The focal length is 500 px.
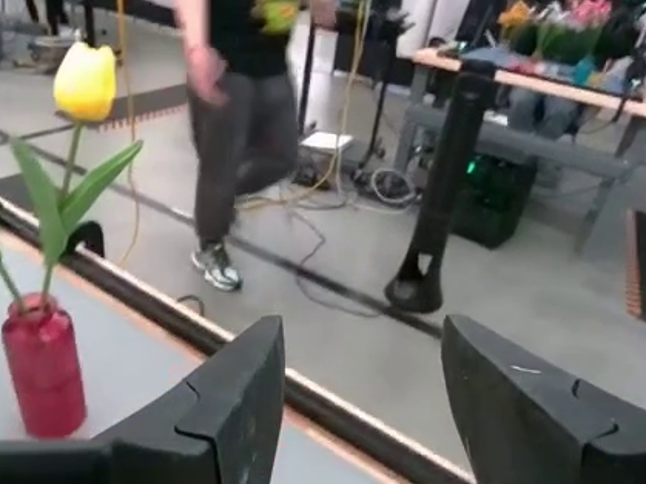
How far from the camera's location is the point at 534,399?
2.69 inches

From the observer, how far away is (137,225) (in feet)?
8.062

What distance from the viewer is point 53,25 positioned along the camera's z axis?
15.766 ft

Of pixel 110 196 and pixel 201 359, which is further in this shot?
pixel 110 196

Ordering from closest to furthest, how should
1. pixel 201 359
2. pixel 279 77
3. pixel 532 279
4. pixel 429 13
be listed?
1. pixel 201 359
2. pixel 279 77
3. pixel 532 279
4. pixel 429 13

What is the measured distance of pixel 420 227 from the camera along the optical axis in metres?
2.065

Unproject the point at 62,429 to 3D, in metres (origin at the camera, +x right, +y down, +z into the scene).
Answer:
(-0.233, 0.167, 0.436)

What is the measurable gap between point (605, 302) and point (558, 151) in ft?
2.698

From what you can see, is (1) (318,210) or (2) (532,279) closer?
(2) (532,279)

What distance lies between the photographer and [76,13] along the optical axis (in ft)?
16.442

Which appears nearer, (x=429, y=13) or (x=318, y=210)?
(x=318, y=210)

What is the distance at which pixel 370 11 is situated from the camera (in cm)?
274.9

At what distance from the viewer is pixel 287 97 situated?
1767 mm

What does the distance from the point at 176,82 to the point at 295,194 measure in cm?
250.6

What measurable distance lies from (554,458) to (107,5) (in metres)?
6.205

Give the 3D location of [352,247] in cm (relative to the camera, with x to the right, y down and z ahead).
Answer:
(14.8, 2.9, 256.5)

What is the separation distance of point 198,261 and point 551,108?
2.261 m

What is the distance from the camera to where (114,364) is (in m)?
0.522

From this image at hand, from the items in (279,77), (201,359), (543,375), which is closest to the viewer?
(543,375)

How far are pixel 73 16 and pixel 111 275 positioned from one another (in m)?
5.450

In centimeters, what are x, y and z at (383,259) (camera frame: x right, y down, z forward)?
(30.0, 9.0, 251.3)

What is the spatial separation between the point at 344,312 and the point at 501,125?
4.957 feet

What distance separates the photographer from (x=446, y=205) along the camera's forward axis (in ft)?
6.474
